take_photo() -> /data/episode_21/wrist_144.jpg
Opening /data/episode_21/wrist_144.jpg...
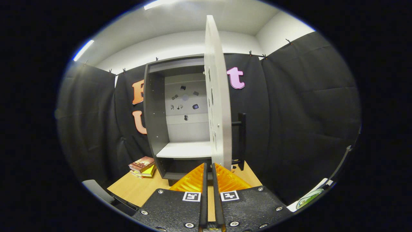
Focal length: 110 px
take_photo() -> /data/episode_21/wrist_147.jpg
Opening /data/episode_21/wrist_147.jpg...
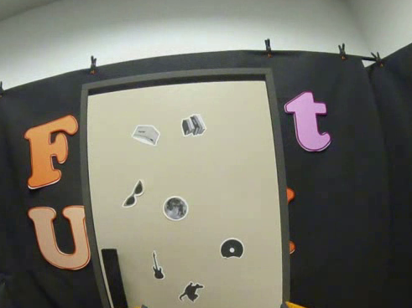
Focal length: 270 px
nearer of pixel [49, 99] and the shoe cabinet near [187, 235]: the shoe cabinet near [187, 235]
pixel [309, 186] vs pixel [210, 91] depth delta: 50 centimeters
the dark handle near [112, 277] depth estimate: 42 centimeters
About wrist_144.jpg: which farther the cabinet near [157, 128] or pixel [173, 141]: pixel [173, 141]
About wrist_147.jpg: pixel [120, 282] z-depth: 42 centimeters
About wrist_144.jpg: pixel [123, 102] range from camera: 96 centimeters
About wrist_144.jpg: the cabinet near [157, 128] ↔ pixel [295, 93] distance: 119 centimeters
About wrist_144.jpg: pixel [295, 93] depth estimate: 69 centimeters
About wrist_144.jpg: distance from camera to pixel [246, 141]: 101 centimeters
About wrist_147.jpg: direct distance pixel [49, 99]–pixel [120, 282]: 102 centimeters
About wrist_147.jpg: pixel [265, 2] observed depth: 144 centimeters
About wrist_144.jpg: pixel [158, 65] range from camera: 51 centimeters
